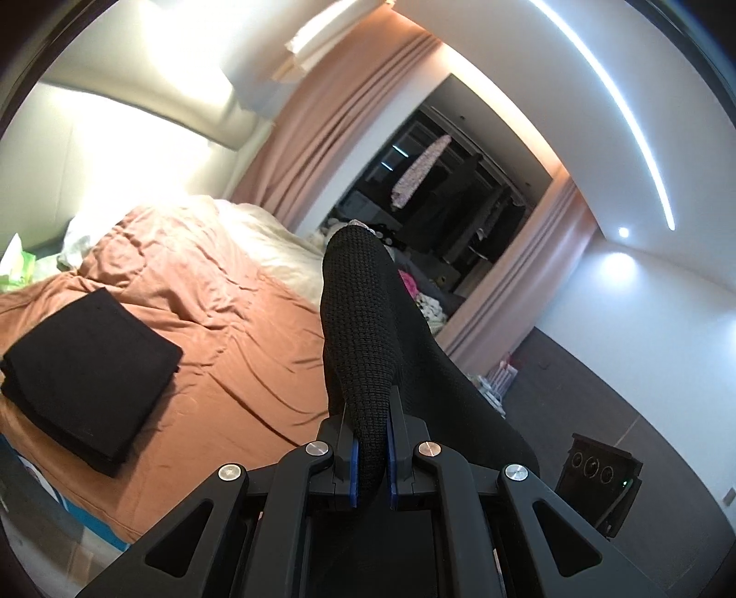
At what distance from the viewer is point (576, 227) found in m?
1.712

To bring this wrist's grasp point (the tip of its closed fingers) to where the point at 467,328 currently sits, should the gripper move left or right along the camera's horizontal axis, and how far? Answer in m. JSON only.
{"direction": "right", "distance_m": 0.685}

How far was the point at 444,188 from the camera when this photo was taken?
6.171ft

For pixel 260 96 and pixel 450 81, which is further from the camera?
pixel 450 81

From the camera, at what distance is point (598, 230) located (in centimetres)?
182.6

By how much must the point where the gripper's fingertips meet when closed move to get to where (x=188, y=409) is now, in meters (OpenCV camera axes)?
(-0.311, 0.121, 0.268)

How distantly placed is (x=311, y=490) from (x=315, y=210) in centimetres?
174.3

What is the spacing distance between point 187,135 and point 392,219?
1.941 m

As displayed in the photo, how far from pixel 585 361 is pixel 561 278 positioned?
27.92 inches

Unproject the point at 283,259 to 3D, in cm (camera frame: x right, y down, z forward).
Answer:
(-36.6, -25.3, 115.2)

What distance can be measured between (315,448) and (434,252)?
7.443ft

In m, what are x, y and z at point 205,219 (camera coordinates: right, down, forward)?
(-0.525, -0.318, 0.758)

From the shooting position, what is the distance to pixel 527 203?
2.134 metres

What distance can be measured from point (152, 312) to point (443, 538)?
62.5 cm

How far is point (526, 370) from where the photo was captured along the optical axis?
1.987 m

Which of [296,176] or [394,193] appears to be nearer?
[296,176]

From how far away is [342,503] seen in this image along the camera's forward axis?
0.064 m

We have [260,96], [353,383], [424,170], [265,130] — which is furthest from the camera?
[424,170]

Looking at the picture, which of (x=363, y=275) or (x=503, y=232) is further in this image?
(x=503, y=232)

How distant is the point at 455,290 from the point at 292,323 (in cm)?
223.5

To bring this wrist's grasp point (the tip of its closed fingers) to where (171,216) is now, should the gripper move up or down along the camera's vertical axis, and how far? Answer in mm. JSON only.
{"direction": "up", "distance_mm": 298}

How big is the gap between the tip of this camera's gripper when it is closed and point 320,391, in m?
0.629

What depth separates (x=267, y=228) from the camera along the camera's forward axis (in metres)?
1.237

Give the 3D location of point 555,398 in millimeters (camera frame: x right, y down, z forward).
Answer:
(1317, 561, 1643)

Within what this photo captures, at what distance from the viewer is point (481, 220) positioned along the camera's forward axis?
2009 millimetres

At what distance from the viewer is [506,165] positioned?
6.726 feet

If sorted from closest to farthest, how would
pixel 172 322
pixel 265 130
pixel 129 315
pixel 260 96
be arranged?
pixel 129 315 → pixel 172 322 → pixel 260 96 → pixel 265 130
